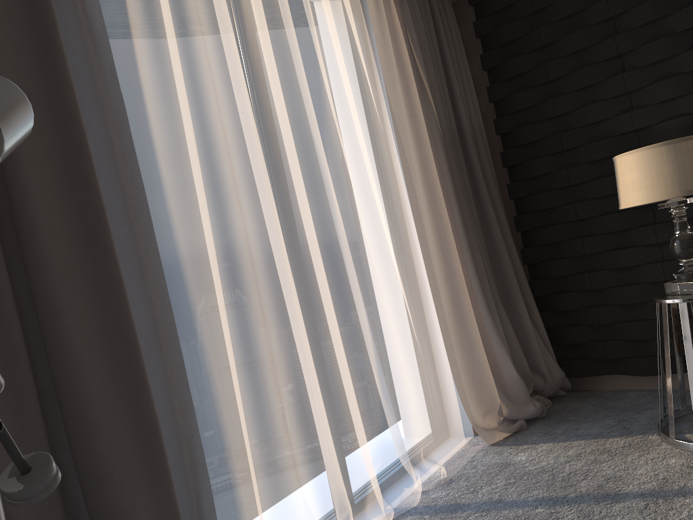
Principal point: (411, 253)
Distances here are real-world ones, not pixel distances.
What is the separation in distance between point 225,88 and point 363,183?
2.52ft

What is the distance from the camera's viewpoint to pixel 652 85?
2995mm

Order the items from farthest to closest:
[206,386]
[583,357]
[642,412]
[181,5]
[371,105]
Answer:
[583,357]
[642,412]
[371,105]
[181,5]
[206,386]

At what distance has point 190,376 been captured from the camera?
1.67 meters

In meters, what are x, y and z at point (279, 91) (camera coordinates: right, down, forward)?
(-0.47, -0.58, 2.13)

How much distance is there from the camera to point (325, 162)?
2296 mm

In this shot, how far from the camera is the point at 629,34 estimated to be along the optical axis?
9.95 feet

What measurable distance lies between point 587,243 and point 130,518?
2.67m

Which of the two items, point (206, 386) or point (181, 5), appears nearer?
point (206, 386)

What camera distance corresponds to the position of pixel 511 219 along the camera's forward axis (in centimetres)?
370

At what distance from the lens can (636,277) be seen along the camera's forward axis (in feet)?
10.5

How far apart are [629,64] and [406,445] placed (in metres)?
2.20

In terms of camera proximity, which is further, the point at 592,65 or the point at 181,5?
the point at 592,65

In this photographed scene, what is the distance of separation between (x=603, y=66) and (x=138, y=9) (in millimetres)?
2307

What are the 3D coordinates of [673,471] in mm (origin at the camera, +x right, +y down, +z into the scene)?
(987, 823, 2253)

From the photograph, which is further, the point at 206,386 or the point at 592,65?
the point at 592,65

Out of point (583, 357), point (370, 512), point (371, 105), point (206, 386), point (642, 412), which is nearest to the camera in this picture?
point (206, 386)

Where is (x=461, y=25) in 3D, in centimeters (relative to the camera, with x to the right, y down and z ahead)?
(31, -144, 374)

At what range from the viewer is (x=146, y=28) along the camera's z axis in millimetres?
1759

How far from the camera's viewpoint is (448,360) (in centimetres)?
297

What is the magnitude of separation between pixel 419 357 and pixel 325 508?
0.83 metres

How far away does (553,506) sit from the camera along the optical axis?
7.12 ft

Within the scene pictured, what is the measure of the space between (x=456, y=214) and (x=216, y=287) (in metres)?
1.53
